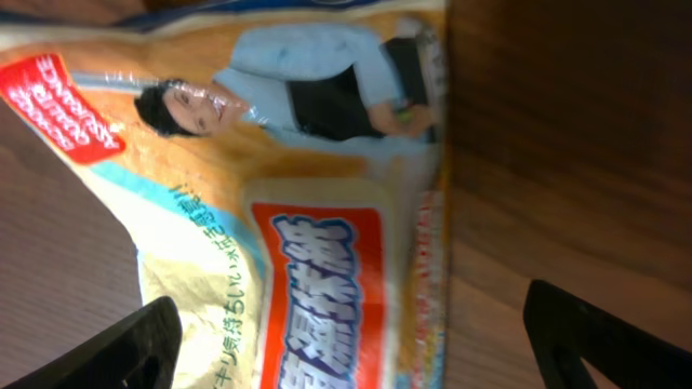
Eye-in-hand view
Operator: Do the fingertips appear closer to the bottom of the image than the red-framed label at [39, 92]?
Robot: Yes.
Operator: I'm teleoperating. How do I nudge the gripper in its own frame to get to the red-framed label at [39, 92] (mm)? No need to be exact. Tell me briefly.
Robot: To get to the red-framed label at [39, 92]: 110 millimeters left, 52 millimeters up and 57 millimeters forward.
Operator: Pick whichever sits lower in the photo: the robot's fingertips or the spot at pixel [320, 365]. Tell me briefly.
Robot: The spot at pixel [320, 365] is lower in the photo.
